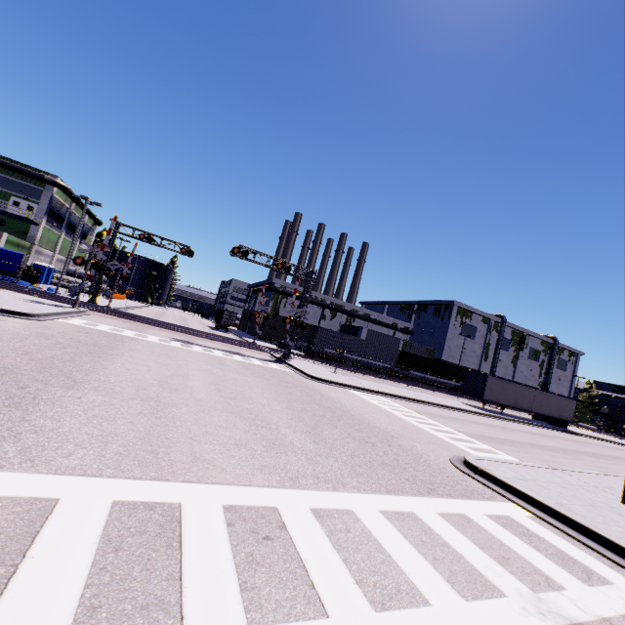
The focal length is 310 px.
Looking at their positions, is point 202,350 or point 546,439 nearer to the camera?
point 202,350

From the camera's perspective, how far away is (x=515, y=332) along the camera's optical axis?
208 ft

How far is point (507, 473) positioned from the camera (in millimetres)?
9523

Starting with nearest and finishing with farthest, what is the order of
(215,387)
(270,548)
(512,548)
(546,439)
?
(270,548) < (512,548) < (215,387) < (546,439)

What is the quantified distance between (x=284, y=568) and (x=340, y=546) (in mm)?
1011

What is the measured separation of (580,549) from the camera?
6250mm

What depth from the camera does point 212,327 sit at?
182 ft

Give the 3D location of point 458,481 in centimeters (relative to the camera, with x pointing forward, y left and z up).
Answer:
(833, -389, -452)

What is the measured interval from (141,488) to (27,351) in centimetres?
839

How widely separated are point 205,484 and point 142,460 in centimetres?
117

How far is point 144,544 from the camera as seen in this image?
3424 mm

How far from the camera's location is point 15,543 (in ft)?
9.89

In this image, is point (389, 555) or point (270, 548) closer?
point (270, 548)

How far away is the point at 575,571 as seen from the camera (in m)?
5.33

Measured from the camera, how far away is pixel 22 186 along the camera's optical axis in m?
42.2

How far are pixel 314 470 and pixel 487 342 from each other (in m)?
62.8

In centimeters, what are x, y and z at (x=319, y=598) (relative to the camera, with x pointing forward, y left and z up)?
(334, -8, -305)

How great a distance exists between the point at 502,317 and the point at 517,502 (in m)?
60.7

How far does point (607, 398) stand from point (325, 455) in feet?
290

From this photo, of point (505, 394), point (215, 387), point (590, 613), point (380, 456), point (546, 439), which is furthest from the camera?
point (505, 394)

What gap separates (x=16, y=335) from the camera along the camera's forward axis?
11227 mm

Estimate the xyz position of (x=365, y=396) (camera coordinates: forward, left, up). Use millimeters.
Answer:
(19844, -3380, -5364)

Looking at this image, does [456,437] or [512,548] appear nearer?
[512,548]
